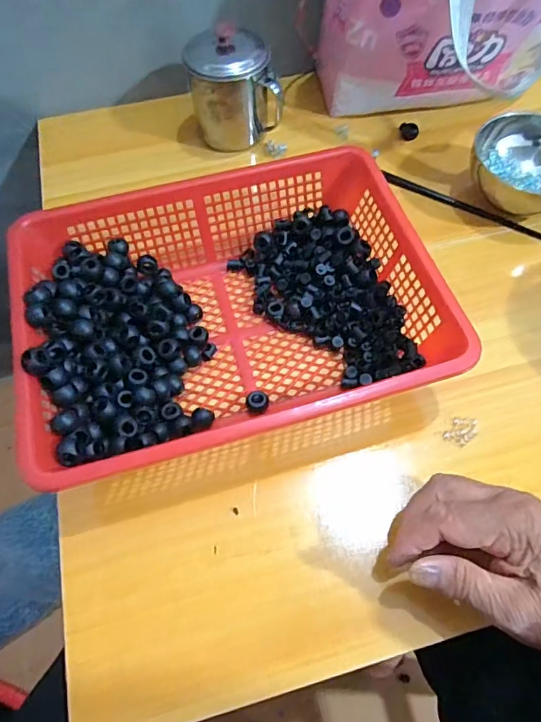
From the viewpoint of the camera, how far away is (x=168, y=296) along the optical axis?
0.393 metres

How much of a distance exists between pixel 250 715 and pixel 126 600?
0.513m

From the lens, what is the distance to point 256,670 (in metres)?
0.287

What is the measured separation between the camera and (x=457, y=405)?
14.60 inches

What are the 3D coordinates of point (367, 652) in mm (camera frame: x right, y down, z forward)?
(60, 181, 294)

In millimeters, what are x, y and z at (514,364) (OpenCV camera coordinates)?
(201, 3, 388)

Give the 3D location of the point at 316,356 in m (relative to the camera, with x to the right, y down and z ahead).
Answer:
(0.038, -0.003, 0.393)

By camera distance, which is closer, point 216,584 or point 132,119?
point 216,584

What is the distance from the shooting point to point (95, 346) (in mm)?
346

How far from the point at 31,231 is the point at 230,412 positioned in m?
0.210

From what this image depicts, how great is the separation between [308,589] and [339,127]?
0.459 m

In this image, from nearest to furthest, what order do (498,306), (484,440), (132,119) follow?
(484,440) → (498,306) → (132,119)

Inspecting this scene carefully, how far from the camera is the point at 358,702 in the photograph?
691 millimetres

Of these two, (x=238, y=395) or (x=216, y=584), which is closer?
(x=216, y=584)

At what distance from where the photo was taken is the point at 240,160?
523 mm

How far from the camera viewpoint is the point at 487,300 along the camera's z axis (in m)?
0.425

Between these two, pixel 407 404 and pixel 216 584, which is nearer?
pixel 216 584

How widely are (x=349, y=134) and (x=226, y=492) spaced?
15.78 inches

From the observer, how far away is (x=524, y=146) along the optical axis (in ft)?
1.463

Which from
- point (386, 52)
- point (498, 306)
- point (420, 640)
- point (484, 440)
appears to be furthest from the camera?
point (386, 52)

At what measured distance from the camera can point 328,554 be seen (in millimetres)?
321

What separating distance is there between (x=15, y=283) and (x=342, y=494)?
0.921ft

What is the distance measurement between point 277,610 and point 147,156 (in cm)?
46.5
